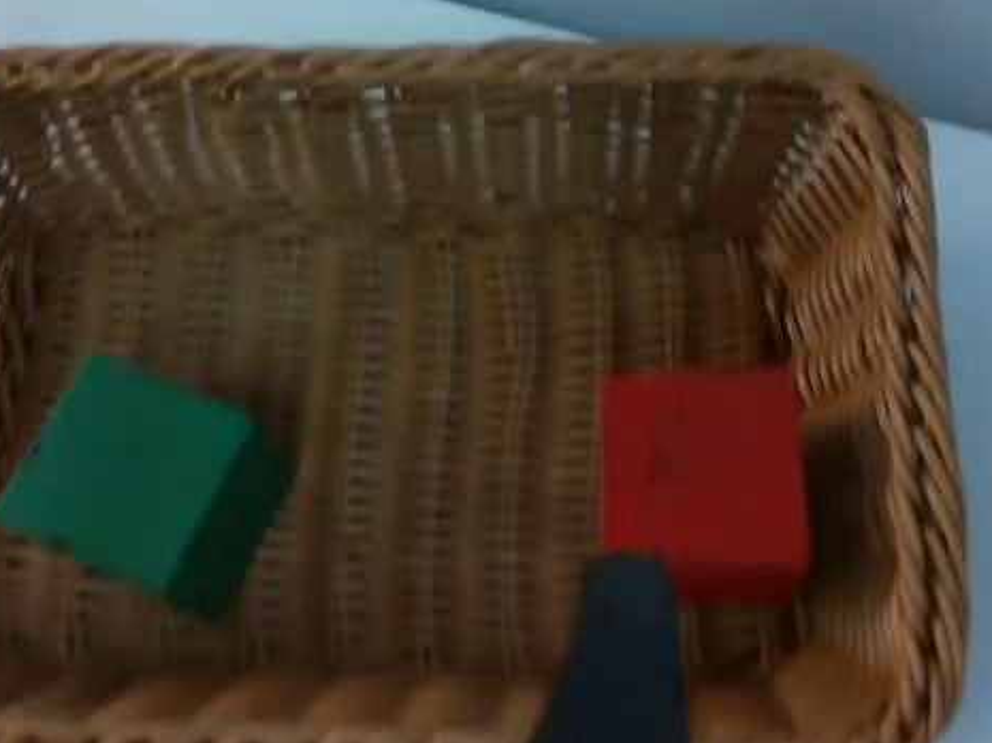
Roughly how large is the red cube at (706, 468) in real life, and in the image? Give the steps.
Real size ≈ 6.1 cm
Opposite edges: (706, 370), (706, 601)
Size in pixels = 601 - 370 = 231 px
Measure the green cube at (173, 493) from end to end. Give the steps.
Real size ≈ 6.4 cm
Opposite edges: (42, 433), (261, 533)
Size in pixels = √((261 - 42)² + (533 - 433)²) = 241 px
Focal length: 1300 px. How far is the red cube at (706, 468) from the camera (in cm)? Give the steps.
Depth = focal length · real size / size in pixels = 1300 · 6.1 / 231 = 34.3 cm
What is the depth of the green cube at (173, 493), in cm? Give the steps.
Depth = focal length · real size / size in pixels = 1300 · 6.4 / 241 = 34.5 cm
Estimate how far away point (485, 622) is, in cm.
35.7
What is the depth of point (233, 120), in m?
0.375
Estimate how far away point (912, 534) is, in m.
0.305
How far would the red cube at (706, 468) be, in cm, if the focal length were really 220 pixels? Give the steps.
Depth = focal length · real size / size in pixels = 220 · 6.1 / 231 = 5.8 cm
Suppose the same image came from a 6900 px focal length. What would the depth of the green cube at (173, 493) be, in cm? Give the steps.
Depth = focal length · real size / size in pixels = 6900 · 6.4 / 241 = 183.2 cm
